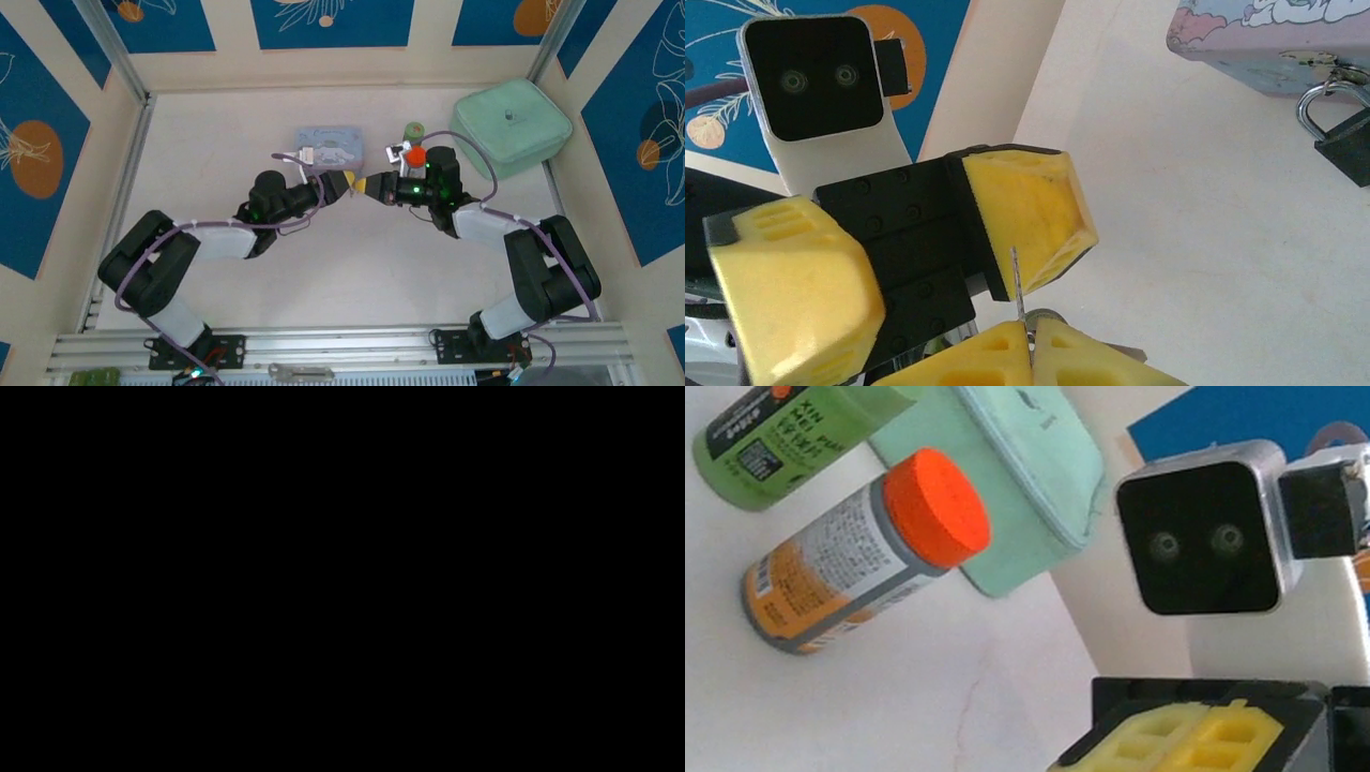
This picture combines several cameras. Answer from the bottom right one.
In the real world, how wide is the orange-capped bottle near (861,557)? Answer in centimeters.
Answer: 4.9 cm
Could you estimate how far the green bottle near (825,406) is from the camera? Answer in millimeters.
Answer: 293 mm
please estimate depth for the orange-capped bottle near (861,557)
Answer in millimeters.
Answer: 276 mm
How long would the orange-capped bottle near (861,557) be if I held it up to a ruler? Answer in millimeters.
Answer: 118 mm
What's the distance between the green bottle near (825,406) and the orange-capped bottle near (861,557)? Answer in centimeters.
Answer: 7.3 cm
